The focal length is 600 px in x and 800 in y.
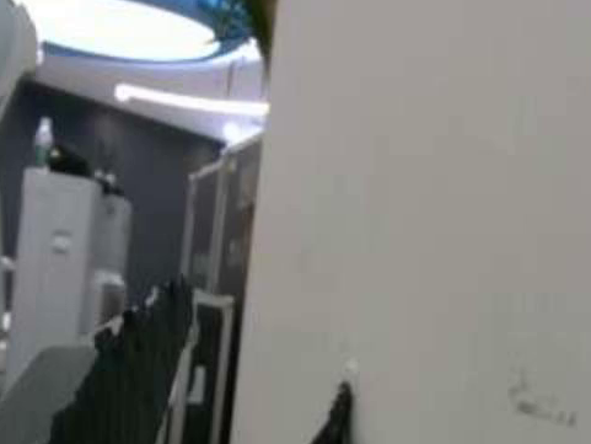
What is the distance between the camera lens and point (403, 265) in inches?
40.33

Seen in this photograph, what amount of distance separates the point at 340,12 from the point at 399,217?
0.498 metres

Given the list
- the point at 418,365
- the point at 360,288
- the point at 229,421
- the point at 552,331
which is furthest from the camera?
the point at 229,421

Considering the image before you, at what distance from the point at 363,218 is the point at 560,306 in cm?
54.0

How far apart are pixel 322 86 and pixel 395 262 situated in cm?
50.6

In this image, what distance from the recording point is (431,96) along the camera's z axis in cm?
101.5

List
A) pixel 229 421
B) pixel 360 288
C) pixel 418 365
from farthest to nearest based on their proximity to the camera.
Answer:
pixel 229 421 > pixel 360 288 > pixel 418 365

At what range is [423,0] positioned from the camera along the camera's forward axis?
108.1cm

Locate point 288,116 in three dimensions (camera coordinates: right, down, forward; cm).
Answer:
(-1.5, -20.8, 164.0)

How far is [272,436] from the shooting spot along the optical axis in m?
1.483

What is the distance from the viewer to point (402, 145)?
3.553 feet

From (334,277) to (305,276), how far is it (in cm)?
15.7

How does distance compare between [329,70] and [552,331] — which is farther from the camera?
[329,70]

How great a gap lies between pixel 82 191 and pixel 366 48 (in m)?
1.528

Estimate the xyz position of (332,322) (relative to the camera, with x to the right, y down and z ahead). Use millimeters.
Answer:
(78, 159, 1250)

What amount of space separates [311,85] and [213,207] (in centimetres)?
154.7

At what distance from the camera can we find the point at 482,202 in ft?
2.803

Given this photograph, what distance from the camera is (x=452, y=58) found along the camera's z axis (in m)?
0.973

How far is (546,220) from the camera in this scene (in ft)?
2.405

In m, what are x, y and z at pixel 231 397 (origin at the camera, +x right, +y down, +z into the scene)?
(-0.218, 0.458, 2.092)

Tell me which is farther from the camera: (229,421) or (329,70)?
(229,421)

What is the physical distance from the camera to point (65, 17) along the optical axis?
5.274m

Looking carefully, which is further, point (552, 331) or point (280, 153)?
point (280, 153)
